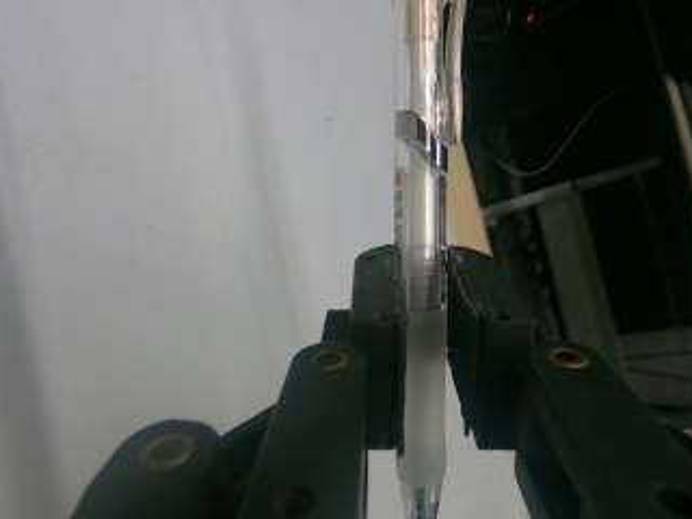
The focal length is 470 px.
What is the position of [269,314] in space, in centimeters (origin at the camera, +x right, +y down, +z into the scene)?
(-3.5, 2.6, 22.2)

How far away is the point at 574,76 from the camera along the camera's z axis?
1.341 metres

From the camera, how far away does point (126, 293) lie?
0.180 m

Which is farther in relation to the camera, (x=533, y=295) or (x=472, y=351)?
(x=533, y=295)

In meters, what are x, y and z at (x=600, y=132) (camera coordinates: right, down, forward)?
(0.751, -0.374, 1.331)

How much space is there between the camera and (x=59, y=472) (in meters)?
0.154

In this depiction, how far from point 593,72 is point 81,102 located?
4.808 ft

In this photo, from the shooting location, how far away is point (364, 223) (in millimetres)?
283

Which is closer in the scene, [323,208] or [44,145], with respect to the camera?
[44,145]

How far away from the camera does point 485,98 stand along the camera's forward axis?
5.183 ft

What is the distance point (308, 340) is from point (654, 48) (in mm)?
1390

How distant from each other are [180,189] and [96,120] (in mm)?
39

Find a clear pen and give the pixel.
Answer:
(420, 206)

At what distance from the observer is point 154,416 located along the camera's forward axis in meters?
0.177

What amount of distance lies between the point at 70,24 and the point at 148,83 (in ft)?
0.105

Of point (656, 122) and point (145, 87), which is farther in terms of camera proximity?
point (656, 122)

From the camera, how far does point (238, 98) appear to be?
237 mm

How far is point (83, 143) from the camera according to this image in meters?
0.180
